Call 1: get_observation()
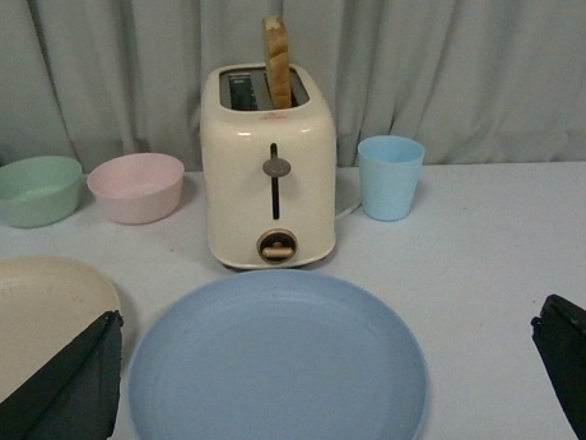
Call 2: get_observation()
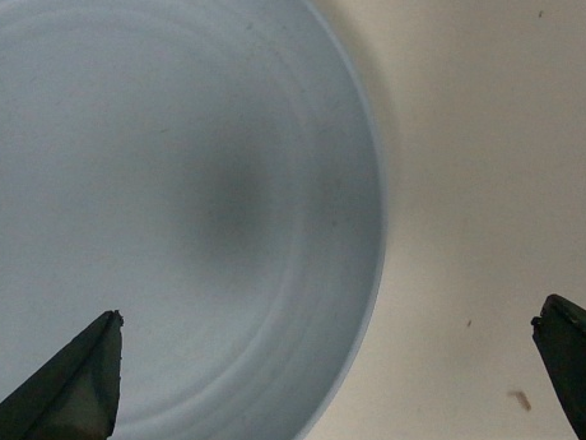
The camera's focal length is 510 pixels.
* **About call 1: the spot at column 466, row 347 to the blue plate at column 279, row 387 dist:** 17 cm
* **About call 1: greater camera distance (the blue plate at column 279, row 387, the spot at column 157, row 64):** The spot at column 157, row 64
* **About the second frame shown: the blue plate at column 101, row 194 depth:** 19 cm
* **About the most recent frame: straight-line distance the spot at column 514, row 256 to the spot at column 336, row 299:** 7 cm
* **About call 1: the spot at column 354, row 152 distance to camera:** 70 cm
